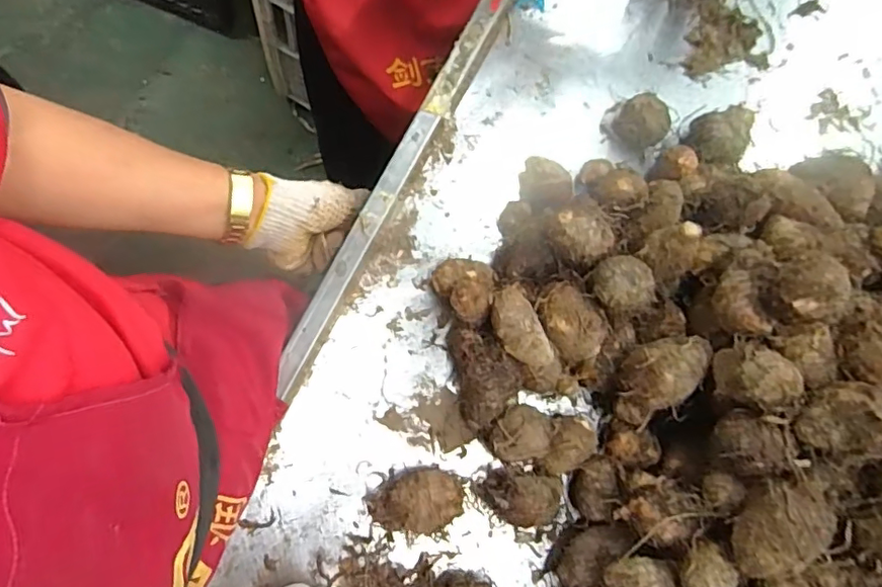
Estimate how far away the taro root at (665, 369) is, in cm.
43.2
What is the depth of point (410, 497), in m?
0.42
